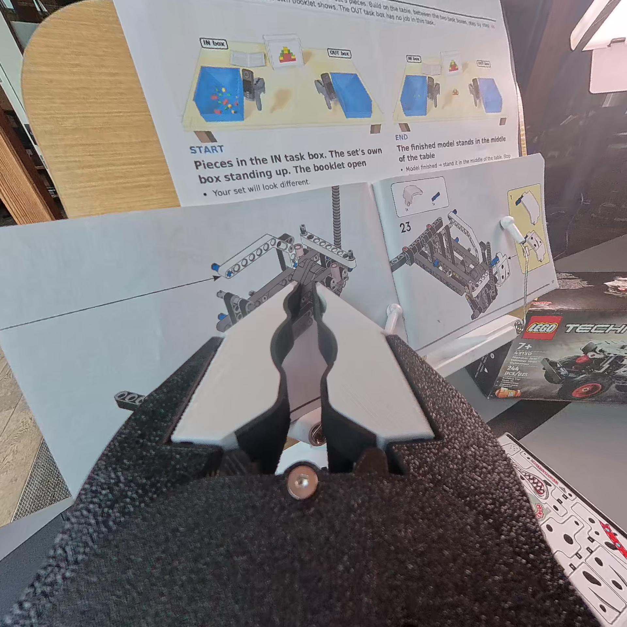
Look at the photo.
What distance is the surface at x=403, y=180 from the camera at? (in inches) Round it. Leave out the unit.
7
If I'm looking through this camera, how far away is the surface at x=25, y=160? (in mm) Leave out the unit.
1516
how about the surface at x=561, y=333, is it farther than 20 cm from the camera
Yes
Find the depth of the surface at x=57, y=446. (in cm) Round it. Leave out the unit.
11
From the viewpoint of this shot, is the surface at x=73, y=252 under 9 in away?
Yes
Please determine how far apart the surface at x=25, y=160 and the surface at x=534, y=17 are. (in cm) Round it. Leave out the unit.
233
